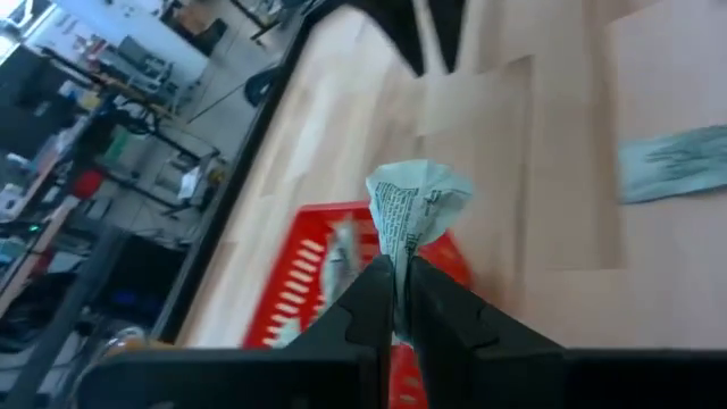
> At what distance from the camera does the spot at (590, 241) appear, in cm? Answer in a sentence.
The camera sees the spot at (590, 241) at a depth of 17 cm.
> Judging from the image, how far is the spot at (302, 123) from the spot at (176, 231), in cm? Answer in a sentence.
In the real scene, the spot at (302, 123) and the spot at (176, 231) are separated by 305 cm, point to point.
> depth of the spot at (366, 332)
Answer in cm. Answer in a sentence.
The estimated depth of the spot at (366, 332) from the camera is 6 cm.
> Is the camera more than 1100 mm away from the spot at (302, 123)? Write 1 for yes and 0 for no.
0
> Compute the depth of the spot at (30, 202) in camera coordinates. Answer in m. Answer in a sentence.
Seen from the camera, the spot at (30, 202) lies at a depth of 2.59 m.
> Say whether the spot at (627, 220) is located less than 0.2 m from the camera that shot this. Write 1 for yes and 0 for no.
1
